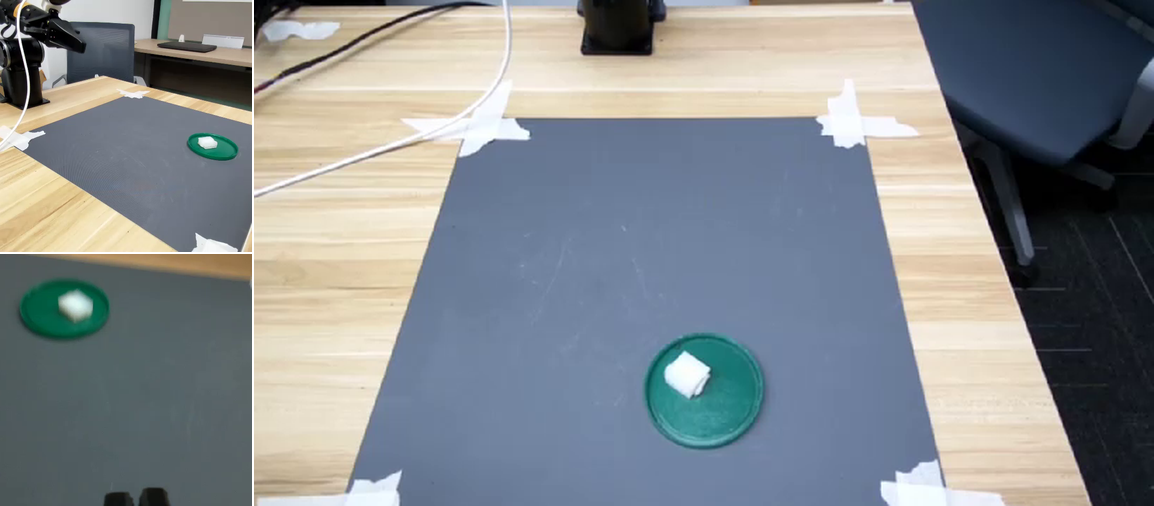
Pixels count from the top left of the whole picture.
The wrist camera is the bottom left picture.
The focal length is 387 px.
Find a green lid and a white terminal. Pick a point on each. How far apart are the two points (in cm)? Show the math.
Green lid: pixel (40, 319), depth ≈ 36.7 cm
White terminal: pixel (74, 305), depth ≈ 37.2 cm
Difference in the image plane ≈ 3.5 cm
Depth difference = 37.2 − 36.7 = 0.5 cm
Total distance = √(difference in the image plane² + depth difference²) = √(3.5² + 0.5²) = 3.5 cm
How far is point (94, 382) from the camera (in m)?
0.322
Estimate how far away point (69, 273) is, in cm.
42.9
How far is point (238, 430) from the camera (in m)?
0.299
